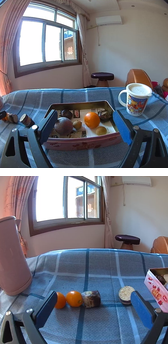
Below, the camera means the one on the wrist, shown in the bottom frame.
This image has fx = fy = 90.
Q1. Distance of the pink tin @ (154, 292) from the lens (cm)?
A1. 19.3cm

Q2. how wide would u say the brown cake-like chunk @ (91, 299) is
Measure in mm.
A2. 36mm

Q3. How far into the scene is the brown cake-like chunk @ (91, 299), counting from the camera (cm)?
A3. 16.6cm

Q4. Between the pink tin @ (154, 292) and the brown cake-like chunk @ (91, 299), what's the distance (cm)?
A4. 17.3cm

